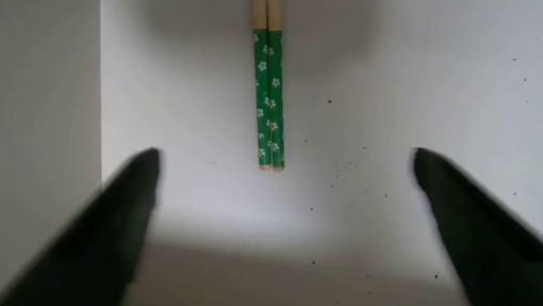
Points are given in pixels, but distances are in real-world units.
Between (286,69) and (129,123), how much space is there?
0.09 metres

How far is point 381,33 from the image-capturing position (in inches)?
6.86

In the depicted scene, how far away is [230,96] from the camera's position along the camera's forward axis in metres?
0.19

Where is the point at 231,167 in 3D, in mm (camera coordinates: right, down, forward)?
(-24, 9, 203)

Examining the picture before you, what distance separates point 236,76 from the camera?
7.28 inches

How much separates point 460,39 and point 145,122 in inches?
6.71

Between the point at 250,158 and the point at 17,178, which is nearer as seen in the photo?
the point at 17,178

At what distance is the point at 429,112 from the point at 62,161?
190 millimetres

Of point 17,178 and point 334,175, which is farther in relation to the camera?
point 334,175

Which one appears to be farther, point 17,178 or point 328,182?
point 328,182

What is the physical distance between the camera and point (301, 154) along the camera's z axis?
0.20 m

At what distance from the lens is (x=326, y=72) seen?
183 millimetres

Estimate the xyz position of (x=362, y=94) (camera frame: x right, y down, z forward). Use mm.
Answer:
(48, -31, 186)

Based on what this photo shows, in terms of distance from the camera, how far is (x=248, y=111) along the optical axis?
0.19 meters

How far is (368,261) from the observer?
22.1 cm

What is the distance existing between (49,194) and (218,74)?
4.00 inches

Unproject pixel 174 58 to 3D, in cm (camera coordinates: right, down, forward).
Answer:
(-5.1, -4.9, 18.2)

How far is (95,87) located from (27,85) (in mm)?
47

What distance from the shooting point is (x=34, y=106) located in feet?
0.47

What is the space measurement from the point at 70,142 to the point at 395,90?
169 mm

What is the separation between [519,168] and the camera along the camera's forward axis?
19.7cm
